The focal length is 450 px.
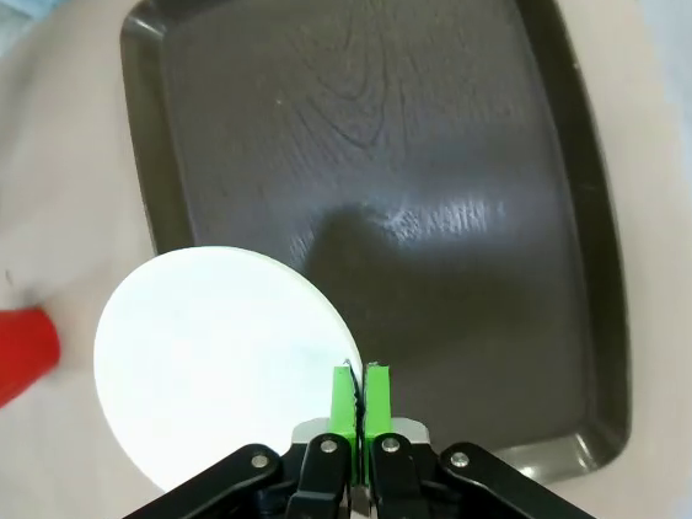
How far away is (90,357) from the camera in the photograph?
0.350 meters

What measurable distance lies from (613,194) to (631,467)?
20.1cm

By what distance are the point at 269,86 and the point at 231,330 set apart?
0.179 meters

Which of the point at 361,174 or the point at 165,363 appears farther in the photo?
the point at 361,174

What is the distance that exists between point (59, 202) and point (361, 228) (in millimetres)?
270

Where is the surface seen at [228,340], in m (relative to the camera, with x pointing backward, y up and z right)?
(-0.169, -0.031, -0.046)

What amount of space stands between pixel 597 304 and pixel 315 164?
0.200 m

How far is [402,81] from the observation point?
0.258m

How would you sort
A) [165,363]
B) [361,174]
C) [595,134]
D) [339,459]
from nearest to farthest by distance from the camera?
[339,459], [165,363], [595,134], [361,174]

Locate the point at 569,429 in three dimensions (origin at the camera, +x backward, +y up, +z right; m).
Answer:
(-0.264, -0.116, 0.153)

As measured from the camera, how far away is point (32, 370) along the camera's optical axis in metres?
0.319

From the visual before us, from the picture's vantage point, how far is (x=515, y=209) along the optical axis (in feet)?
0.832

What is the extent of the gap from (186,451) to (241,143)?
0.196 meters

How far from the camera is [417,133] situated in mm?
260

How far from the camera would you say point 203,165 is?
11.61 inches

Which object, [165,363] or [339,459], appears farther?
[165,363]

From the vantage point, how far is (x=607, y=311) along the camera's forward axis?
0.245 metres

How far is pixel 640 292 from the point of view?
0.794ft

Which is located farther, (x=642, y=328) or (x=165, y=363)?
(x=642, y=328)

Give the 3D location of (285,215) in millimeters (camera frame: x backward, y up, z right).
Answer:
(-286, 28, -39)

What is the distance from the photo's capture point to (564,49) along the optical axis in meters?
0.219

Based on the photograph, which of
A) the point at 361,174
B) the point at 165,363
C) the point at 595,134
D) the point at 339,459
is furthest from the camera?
the point at 361,174

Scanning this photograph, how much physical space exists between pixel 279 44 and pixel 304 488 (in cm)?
26.9
